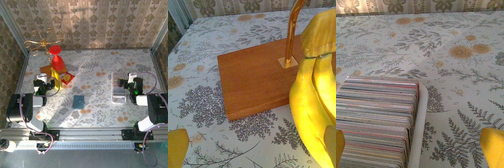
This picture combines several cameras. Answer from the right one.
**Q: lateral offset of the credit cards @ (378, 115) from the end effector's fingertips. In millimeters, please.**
Left by 30 mm

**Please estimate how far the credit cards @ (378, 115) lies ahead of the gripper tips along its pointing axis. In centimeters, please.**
3.0 cm

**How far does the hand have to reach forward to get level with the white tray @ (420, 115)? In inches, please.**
1.6 in

